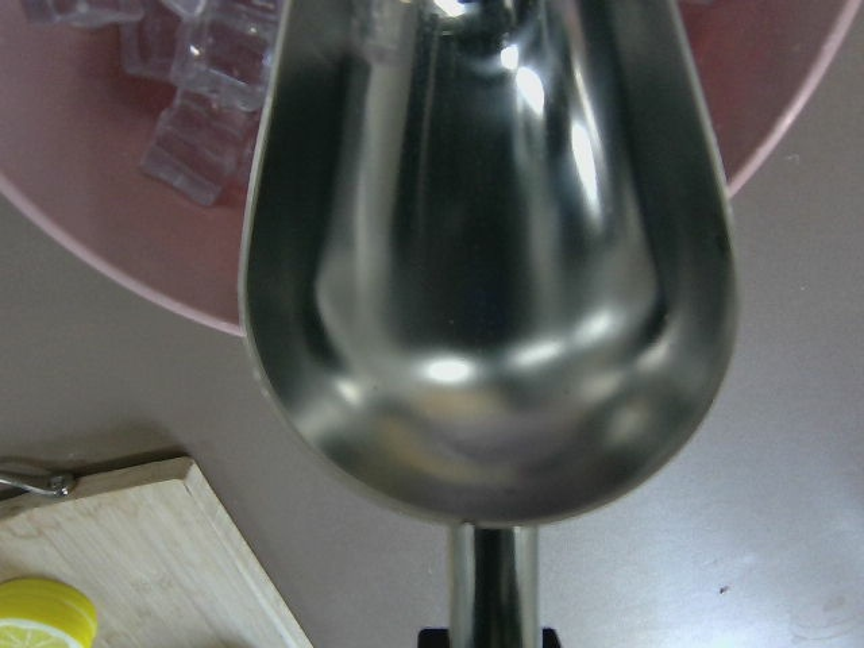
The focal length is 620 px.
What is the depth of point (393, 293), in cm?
13.8
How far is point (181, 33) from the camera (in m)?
0.159
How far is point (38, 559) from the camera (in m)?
0.324
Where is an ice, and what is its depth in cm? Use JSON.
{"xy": [199, 141], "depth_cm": 17.4}
